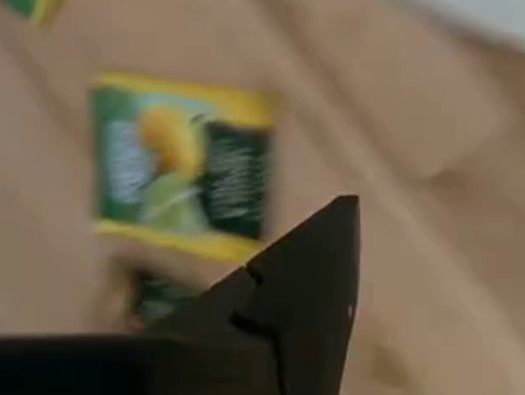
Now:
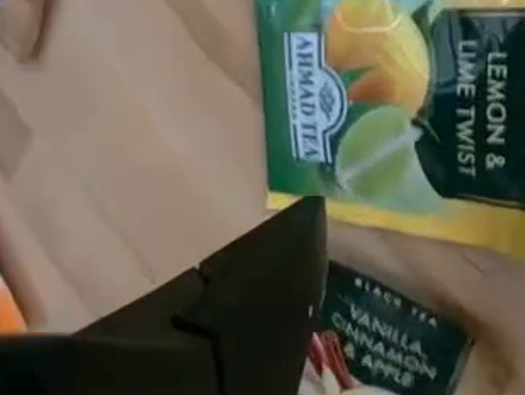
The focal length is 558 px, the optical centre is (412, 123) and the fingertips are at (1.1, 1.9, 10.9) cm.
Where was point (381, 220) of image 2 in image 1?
[172, 242]
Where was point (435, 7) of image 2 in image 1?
[206, 117]
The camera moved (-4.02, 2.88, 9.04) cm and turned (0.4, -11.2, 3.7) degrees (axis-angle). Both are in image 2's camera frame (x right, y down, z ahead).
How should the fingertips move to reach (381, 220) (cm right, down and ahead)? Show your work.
Match in image 1: (172, 242)
Lens distortion: small
Corrected for the turn = (172, 242) rotated by (-0.4, 11.2, -3.7) degrees = (300, 250)
Parallax in x = 300 - 381 = -81 px
Pixels from centre = 300 - 412 = -112 px
Depth = (focal length × move right - pixels from centre × move ahead) / parallax = (558 × (-4.02) - (-112) × 9.04) / (-81) = (-2243.16 - (-1012.48)) / (-81) = -1230.68 / (-81) = 15.2 cm
Right of the camera = (x - centre x) × depth / focal length = (381 - 412) × 15.2 / 558 = -0.8 cm
Down from the camera = (y - centre y) × depth / focal length = (220 - 123) × 15.2 / 558 = 2.6 cm
From the fingertips = (right, down, depth) - fingertips = (-0.8, 2.6, 15.2) - (1.1, 1.9, 10.9) = (-1.9, 0.7, 4.3) cm
Between the fingers? no
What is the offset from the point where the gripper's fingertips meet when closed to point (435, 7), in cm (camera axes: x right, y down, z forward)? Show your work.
Match in image 1: (206, 117)
Lens distortion: small
Corrected for the turn = (206, 117) rotated by (-0.4, 11.2, -3.7) degrees = (323, 130)
Parallax in y = 130 - 7 = 123 px
Pixels from centre = 130 - 123 = 7 px
Depth = (focal length × move down - pixels from centre × move ahead) / parallax = (558 × 2.88 - 7 × 9.04) / 123 = (1607.04 - 63.28) / 123 = 1543.76 / 123 = 12.6 cm
Right of the camera = (x - centre x) × depth / focal length = (435 - 412) × 12.6 / 558 = 0.5 cm
Down from the camera = (y - centre y) × depth / focal length = (7 - 123) × 12.6 / 558 = -2.6 cm
From the fingertips = (right, down, depth) - fingertips = (0.5, -2.6, 12.6) - (1.1, 1.9, 10.9) = (-0.6, -4.5, 1.7) cm
Between the fingers? no
